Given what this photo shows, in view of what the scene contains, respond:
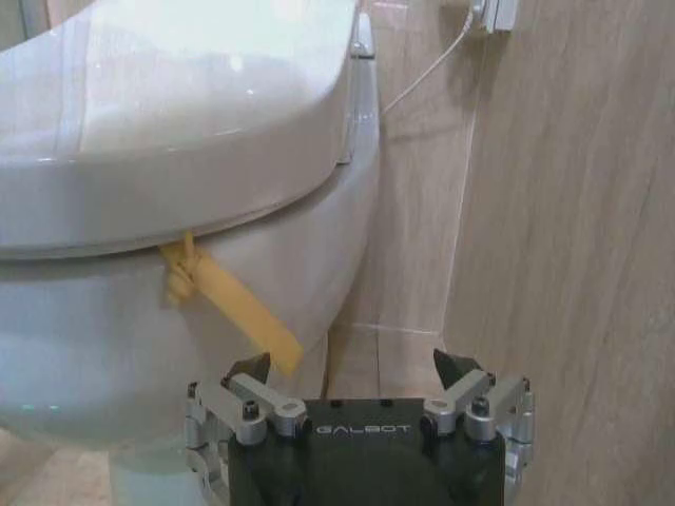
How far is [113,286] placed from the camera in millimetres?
216

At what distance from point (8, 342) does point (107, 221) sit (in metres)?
0.089

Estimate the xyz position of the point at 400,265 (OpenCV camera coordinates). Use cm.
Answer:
(14.2, 1.0, 80.0)

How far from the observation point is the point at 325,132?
1.042 feet

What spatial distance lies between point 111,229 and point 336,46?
0.270 m

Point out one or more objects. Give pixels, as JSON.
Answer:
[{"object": "yellow strap", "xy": [227, 296]}]

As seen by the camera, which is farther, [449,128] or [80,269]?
[449,128]

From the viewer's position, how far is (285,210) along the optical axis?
0.293 meters

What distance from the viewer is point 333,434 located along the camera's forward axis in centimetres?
12.2

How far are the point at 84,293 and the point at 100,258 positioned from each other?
1.9 cm

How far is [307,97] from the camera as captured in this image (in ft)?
0.948

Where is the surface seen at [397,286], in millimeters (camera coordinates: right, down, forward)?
(137, 48, 813)

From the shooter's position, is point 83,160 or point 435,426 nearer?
point 435,426

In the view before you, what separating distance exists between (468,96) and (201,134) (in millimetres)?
641

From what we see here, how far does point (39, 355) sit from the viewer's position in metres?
0.216

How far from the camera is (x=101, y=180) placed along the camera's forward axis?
0.191 meters

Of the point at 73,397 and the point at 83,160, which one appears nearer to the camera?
the point at 83,160

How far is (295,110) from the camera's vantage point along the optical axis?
0.270 meters
